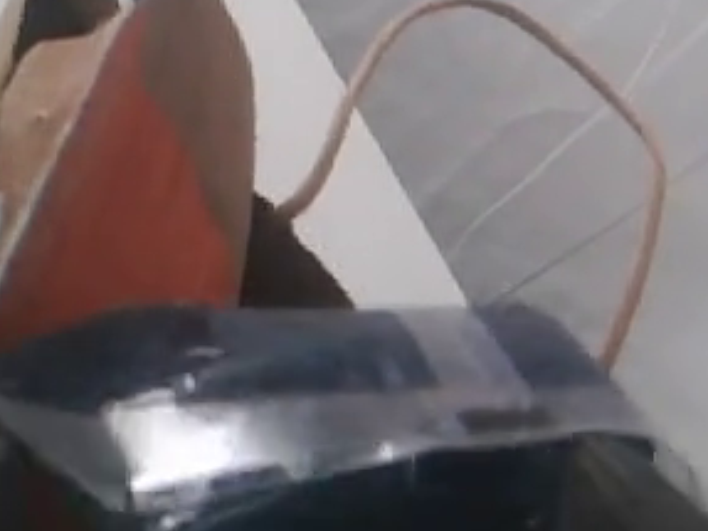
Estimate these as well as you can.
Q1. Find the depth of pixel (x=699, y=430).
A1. 66.6 centimeters

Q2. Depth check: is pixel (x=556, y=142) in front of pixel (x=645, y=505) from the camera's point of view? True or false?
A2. false

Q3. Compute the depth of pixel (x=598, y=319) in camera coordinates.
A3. 71.5 centimeters

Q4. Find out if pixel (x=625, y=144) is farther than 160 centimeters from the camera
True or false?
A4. false

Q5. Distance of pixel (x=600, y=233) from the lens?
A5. 70.2 centimeters

